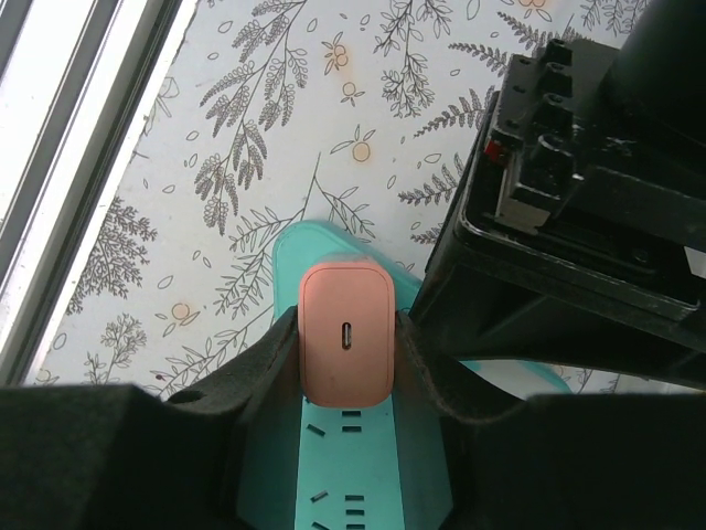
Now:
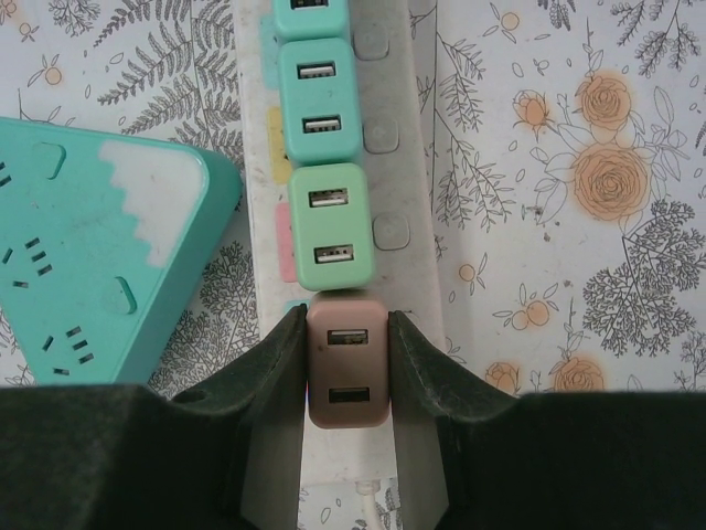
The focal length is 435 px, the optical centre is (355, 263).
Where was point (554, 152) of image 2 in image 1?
out of view
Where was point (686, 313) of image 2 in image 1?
out of view
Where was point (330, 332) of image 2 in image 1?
moved
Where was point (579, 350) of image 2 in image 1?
out of view
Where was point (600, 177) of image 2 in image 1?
out of view
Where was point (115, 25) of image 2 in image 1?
[443, 122]
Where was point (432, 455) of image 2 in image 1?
on the gripper
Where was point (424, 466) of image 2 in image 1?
on the gripper
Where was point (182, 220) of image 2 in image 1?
hidden
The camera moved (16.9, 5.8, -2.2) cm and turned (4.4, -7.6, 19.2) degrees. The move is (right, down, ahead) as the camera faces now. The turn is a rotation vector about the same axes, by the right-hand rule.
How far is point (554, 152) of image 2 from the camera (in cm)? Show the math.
Match in image 1: out of view, so can't triangulate
Depth by eye ≈ 22.4 cm
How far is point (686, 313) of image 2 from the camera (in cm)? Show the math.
Match in image 1: out of view, so can't triangulate
Depth by eye ≈ 22.4 cm
